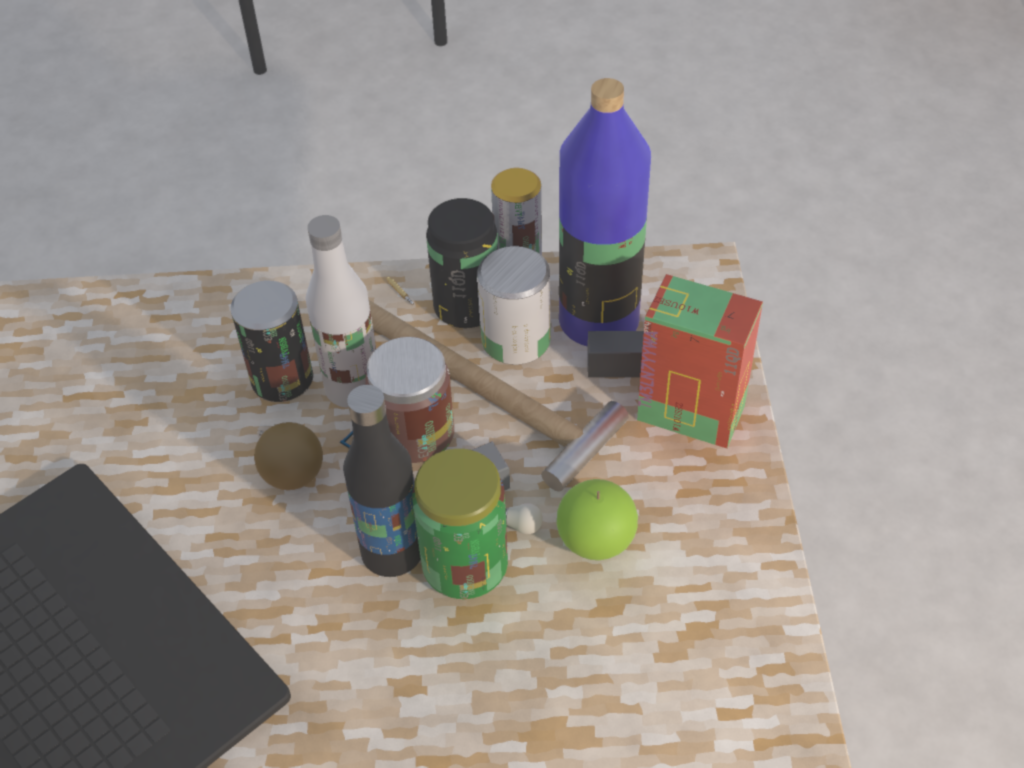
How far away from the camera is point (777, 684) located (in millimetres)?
1182

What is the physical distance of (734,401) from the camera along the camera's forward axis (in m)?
1.287

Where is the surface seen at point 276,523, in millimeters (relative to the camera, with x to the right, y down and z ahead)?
(-229, 135, 1303)

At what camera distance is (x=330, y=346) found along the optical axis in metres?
1.318

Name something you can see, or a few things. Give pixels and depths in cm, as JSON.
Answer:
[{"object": "bulb", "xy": [524, 518], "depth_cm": 126.7}, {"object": "hammer", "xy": [521, 405], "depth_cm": 135.7}]

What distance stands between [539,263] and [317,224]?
9.67 inches

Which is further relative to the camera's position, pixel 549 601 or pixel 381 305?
pixel 381 305

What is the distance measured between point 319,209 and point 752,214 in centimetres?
80.1

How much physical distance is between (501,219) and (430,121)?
128.9 centimetres

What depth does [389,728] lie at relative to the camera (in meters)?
1.165

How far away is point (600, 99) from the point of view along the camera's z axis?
1215 mm

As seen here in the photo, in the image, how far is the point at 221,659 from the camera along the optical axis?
1.198 m

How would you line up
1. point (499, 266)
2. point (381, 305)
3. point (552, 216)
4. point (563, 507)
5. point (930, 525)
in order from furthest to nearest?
point (552, 216) > point (930, 525) > point (381, 305) > point (499, 266) > point (563, 507)

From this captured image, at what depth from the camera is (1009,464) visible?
209.4cm

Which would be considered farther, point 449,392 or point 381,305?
point 381,305

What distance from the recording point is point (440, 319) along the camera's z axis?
145.8cm

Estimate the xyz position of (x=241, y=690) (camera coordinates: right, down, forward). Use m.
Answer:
(-0.238, 0.269, 1.178)

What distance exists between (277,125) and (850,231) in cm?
112.6
